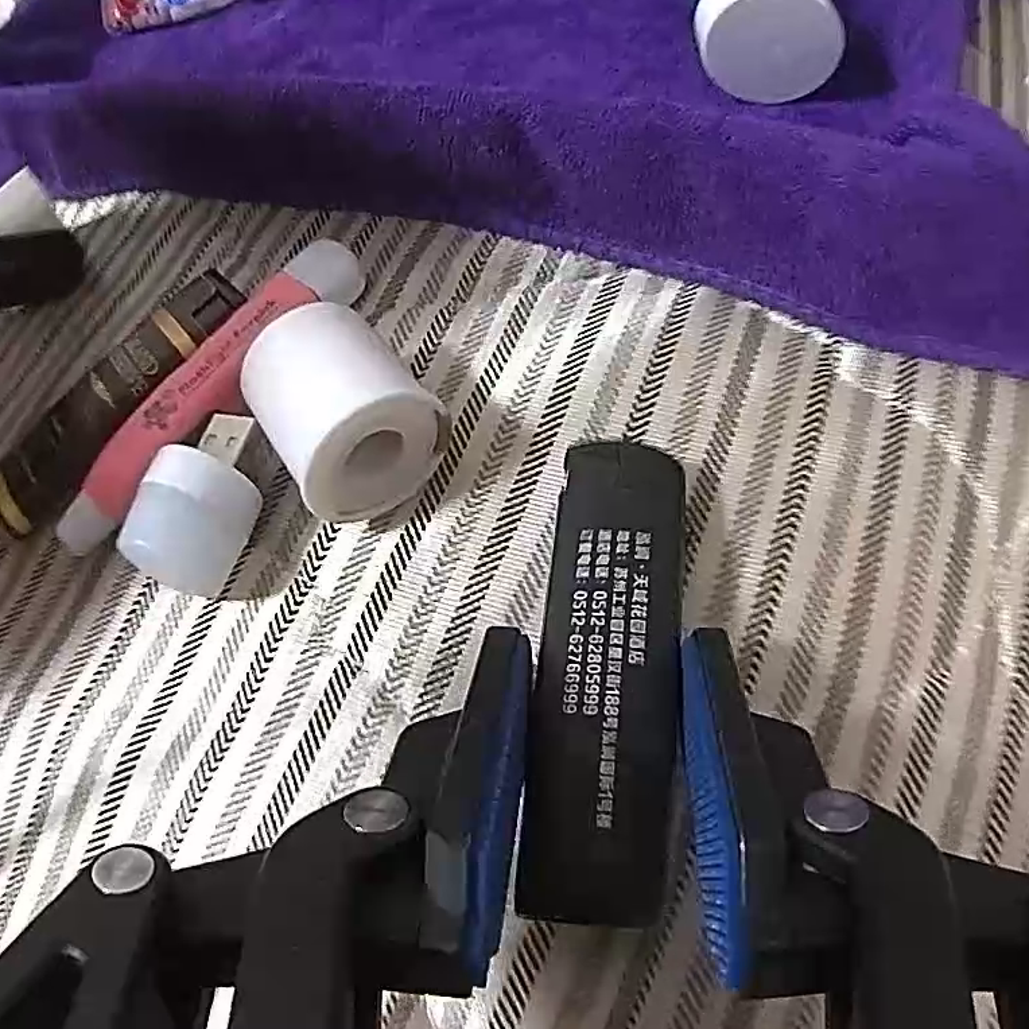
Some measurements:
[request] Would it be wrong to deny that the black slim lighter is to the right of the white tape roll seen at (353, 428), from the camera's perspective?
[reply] yes
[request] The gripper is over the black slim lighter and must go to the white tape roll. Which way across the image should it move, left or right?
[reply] left
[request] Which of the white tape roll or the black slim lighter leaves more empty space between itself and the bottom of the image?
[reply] the white tape roll
